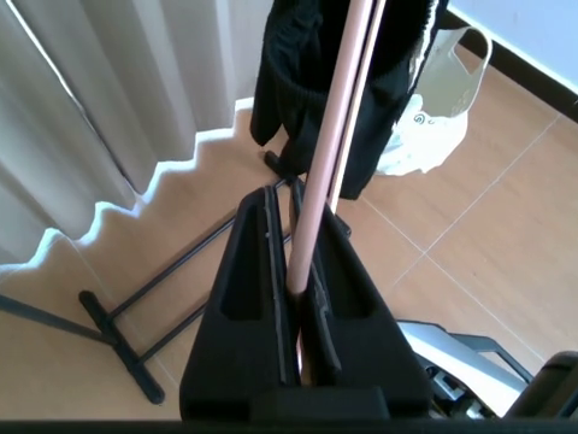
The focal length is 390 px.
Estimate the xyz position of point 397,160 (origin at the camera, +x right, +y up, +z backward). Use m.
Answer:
(0.294, 0.154, -1.106)

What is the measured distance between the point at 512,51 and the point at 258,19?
1010 millimetres

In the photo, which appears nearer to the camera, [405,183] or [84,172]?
[84,172]

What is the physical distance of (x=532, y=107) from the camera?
1525 mm

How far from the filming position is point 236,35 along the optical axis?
1046mm

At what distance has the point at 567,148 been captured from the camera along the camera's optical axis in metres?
1.46

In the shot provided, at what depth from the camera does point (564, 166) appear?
4.681ft

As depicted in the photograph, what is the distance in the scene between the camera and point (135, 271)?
1.17 metres

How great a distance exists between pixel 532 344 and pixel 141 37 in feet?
4.32

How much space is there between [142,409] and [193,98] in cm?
88.9

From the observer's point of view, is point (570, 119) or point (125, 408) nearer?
point (125, 408)

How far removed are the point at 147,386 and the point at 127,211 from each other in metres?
0.54

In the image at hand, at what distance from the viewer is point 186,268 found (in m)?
1.19

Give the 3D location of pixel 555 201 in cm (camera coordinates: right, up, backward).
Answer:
(87.2, 5.0, -137.0)

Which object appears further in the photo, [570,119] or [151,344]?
[570,119]

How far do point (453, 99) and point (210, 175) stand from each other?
787 millimetres

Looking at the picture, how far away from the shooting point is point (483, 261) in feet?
4.19

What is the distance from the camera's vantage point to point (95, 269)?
1165mm

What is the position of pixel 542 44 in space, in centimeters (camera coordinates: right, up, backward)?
(86.5, 59.5, -142.8)

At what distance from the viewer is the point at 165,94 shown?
3.334 feet

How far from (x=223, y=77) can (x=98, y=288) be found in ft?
2.40
